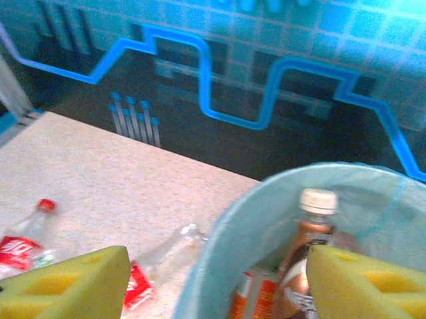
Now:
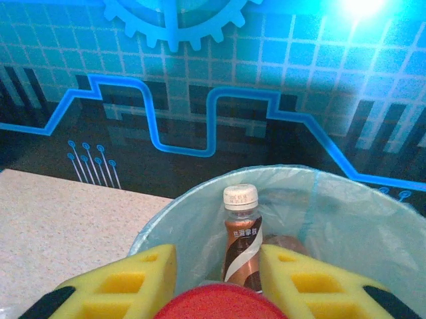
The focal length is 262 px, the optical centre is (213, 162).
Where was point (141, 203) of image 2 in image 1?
[178, 164]
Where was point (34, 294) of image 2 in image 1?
[76, 238]
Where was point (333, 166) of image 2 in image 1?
[393, 159]
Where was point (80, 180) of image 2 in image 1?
[118, 132]
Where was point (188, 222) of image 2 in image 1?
[258, 212]
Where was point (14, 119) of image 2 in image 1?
[60, 62]
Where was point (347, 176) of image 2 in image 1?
[405, 172]
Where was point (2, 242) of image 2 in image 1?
[47, 185]
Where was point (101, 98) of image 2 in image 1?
[154, 53]
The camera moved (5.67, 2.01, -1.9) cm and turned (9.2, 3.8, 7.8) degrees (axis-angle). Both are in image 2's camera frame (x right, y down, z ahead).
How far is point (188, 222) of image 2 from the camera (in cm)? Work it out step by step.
In image 1: (258, 212)
Lens distortion: small
With the camera's turn undone = (258, 212) rotated by (-9.2, -3.8, -7.8) degrees = (251, 251)
Disparity in x = 251 − 188 = 63 px
Pixels from centre = 251 − 213 = 38 px
Depth = (focal length × move right − pixels from centre × move ahead) ÷ disparity = (262 × 5.67 − 38 × (-1.9)) ÷ 63 = (1485.54 − (-72.2)) ÷ 63 = 1557.74 ÷ 63 = 24.7 cm
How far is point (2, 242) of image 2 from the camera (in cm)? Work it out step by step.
In image 1: (47, 185)
Lens distortion: small
With the camera's turn undone = (47, 185) rotated by (-9.2, -3.8, -7.8) degrees = (23, 256)
Disparity in x = 23 − 2 = 21 px
Pixels from centre = 23 − 213 = -190 px
Depth = (focal length × move right − pixels from centre × move ahead) ÷ disparity = (262 × 5.67 − (-190) × (-1.9)) ÷ 21 = (1485.54 − 361) ÷ 21 = 1124.54 ÷ 21 = 53.5 cm
